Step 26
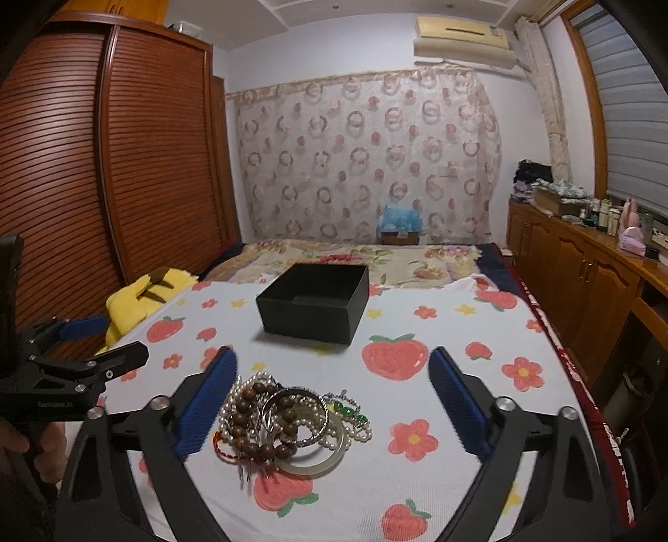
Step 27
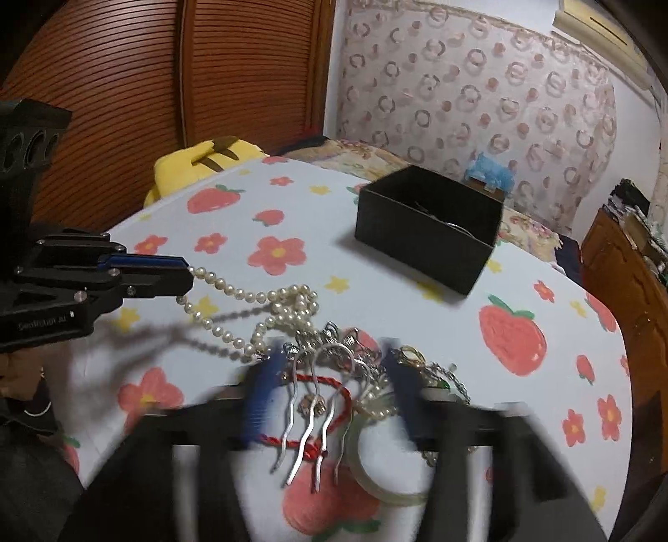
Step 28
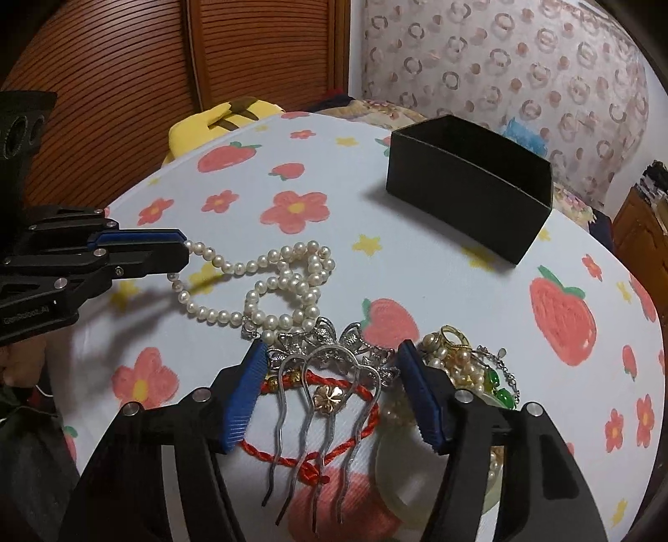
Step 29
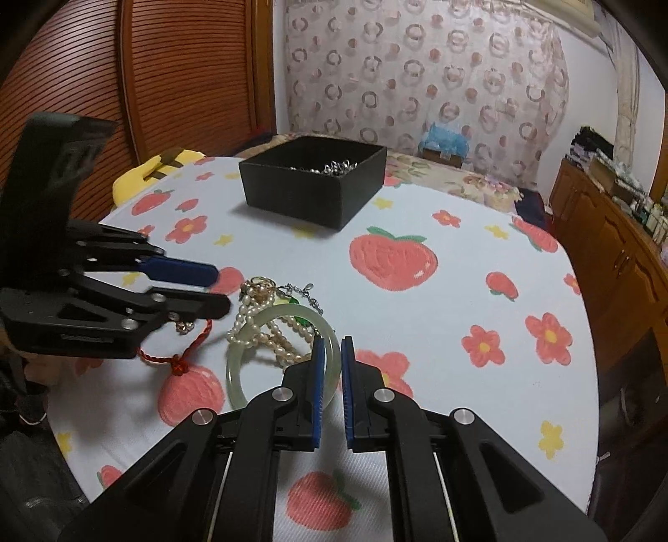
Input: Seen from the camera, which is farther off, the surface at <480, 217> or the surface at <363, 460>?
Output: the surface at <480, 217>
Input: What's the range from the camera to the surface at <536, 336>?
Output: 0.5 feet
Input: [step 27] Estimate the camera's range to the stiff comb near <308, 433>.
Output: 0.4 feet
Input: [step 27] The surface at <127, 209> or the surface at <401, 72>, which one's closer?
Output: the surface at <127, 209>
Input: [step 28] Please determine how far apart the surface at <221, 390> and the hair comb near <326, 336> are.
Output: 0.2 feet
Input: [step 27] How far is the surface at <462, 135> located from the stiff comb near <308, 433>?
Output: 6.9 feet
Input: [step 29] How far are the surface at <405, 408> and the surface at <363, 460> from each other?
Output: 0.2 feet
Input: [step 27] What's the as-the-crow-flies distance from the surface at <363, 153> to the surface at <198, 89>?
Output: 2.9 feet
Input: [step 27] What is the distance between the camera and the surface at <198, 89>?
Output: 2.0 feet
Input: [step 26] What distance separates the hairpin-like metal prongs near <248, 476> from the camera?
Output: 0.5 feet
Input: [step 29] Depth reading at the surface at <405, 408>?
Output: 0.2 feet
